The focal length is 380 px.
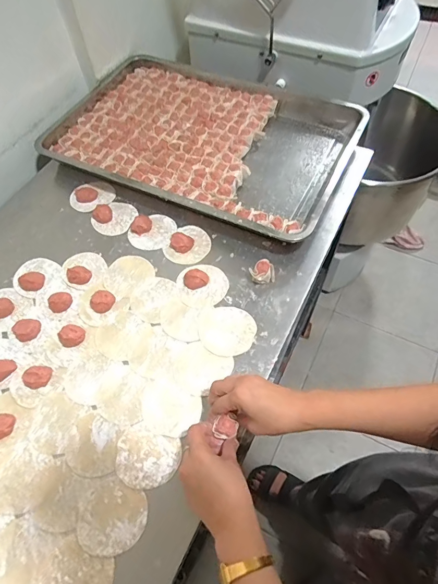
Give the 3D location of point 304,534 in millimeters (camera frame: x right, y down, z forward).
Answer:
(247, 699, 1082)

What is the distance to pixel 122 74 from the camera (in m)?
0.913

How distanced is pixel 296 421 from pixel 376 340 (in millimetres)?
1112

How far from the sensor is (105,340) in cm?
57.0

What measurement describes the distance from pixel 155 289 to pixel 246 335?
0.549 ft

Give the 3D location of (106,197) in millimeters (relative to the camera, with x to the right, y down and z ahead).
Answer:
(-218, -184, 730)

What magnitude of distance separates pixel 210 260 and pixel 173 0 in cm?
78.8

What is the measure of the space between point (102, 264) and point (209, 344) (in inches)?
9.44

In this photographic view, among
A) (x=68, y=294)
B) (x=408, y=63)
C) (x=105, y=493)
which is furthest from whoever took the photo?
(x=408, y=63)

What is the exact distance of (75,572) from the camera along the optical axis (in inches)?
16.64

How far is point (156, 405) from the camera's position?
1.696 ft

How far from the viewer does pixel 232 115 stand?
2.600 feet

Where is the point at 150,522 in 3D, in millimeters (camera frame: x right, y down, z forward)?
(-81, 274, 447)

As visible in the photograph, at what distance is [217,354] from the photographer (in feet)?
1.811

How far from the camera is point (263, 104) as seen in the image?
0.808m

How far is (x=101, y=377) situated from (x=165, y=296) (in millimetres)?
155

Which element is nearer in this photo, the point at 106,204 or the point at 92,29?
the point at 106,204

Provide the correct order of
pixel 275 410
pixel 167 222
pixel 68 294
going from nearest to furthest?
pixel 275 410, pixel 68 294, pixel 167 222

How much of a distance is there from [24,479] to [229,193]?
0.538m

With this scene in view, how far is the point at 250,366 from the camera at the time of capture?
54.1cm

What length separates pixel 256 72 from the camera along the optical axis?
935 millimetres

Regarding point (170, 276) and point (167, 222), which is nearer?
point (170, 276)

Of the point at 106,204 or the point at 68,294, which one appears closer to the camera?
the point at 68,294
